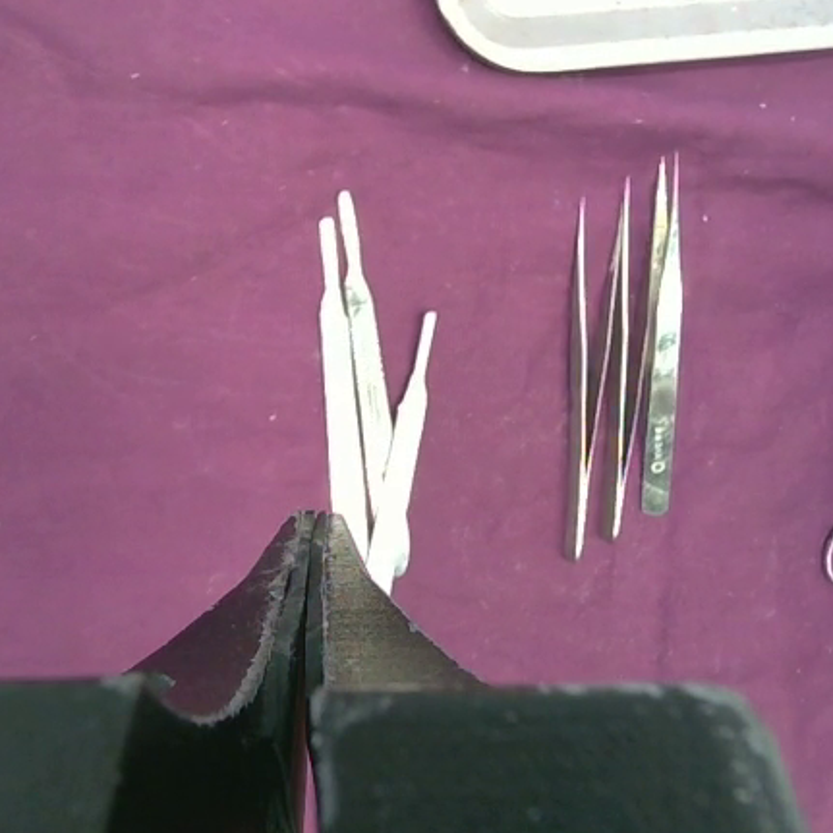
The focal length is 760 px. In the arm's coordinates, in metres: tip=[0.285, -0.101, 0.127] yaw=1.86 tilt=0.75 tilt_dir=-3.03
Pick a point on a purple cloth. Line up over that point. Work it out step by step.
Purple cloth: at (62, 149)
Going straight down, the gripper lands at: (278, 431)
Error right in the picture ≈ -0.068 m
Error up in the picture ≈ 0.091 m
Picture right, in the arm's axes = (cos(yaw), sin(yaw)) = (cos(1.86), sin(1.86)) = (-0.285, 0.958)
Picture up, in the arm's axes = (-sin(yaw), cos(yaw)) = (-0.958, -0.285)
Move = error right × picture right + error up × picture up = -0.068 × (-0.285, 0.958) + 0.091 × (-0.958, -0.285) = (-0.068, -0.091) m
Target = tip + move = (0.285, -0.101) + (-0.068, -0.091) = (0.217, -0.192) m
Length of the move = √((-0.068)² + (-0.091)²) = 0.114 m
Lined up before the move (within 0.02 m)? 0.114 ≥ 0.02, so no
